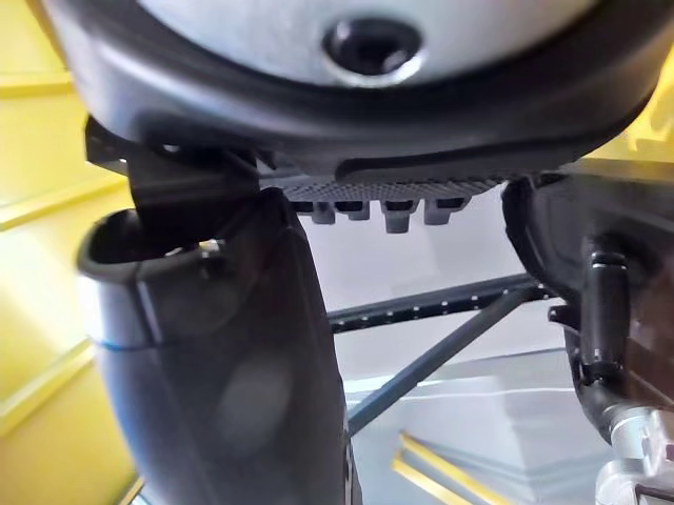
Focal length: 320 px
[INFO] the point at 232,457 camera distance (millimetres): 62
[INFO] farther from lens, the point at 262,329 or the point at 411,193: point at 411,193
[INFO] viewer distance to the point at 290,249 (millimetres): 69
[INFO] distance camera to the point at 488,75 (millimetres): 49
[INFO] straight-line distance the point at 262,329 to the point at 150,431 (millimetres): 27
